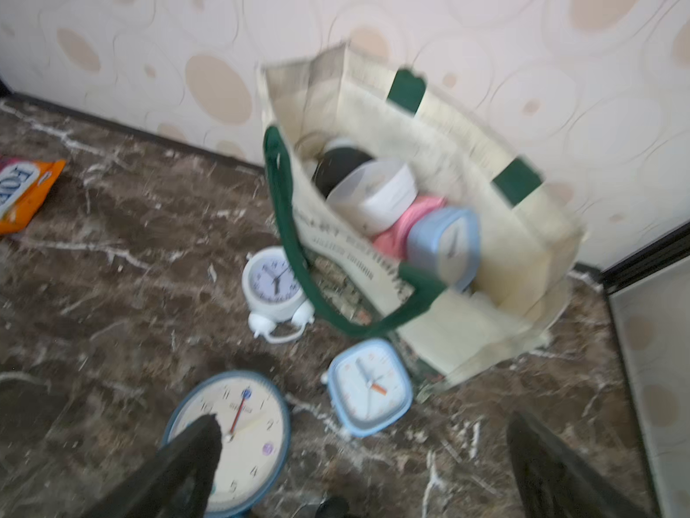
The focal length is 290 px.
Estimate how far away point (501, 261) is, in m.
0.329
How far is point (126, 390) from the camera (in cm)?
33.5
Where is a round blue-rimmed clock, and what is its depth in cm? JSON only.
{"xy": [246, 403], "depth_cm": 32.2}
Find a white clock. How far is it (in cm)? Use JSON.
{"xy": [272, 290], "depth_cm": 39.0}
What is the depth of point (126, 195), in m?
0.456
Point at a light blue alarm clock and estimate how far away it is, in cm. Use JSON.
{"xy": [369, 381], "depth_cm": 35.1}
